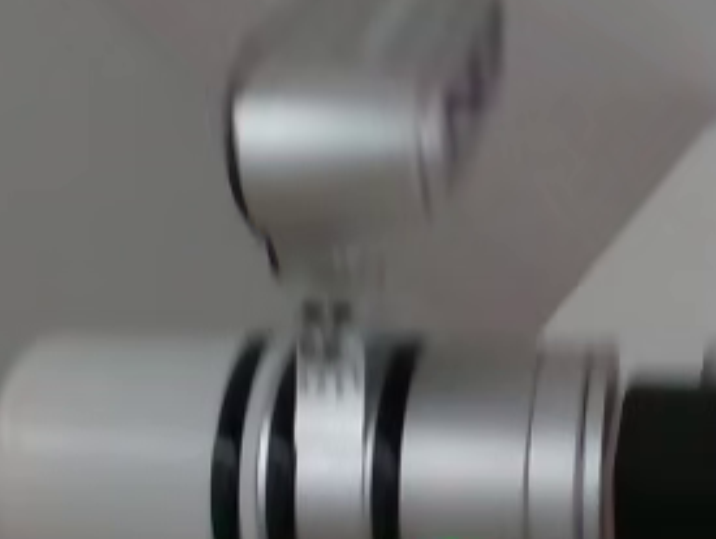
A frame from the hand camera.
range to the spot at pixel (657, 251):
79.8 cm
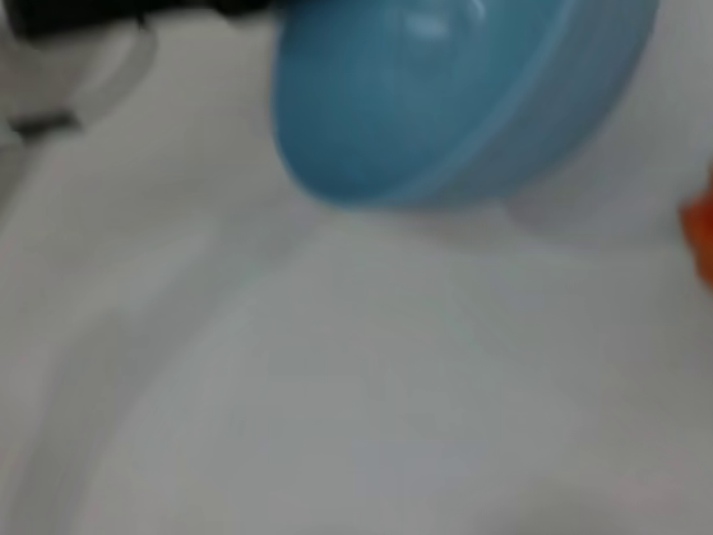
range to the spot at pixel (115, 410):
49.5 cm
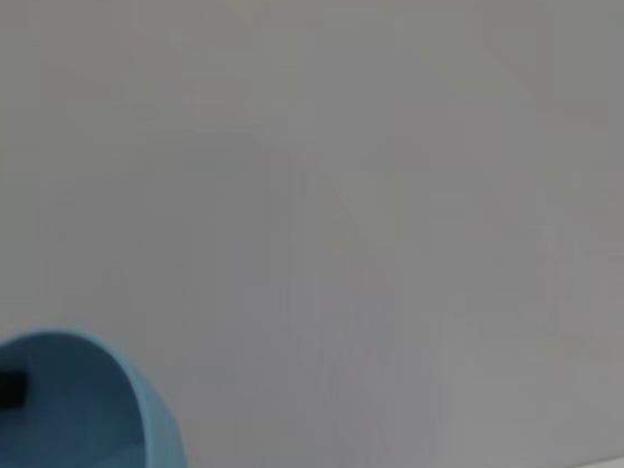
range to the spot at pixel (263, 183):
47.2 cm
